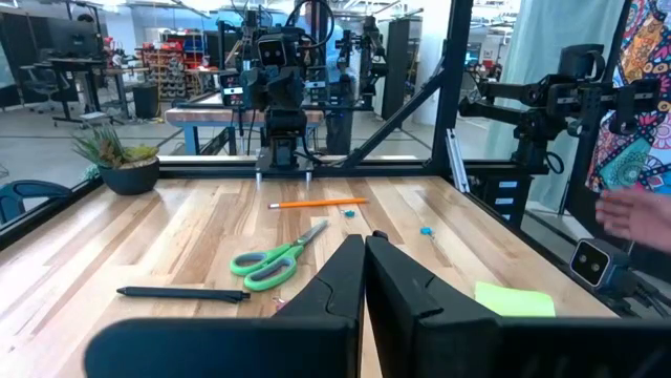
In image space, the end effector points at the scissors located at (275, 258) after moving down.
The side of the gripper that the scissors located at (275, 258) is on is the left.
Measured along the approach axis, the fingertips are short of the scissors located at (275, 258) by 0.286 m.
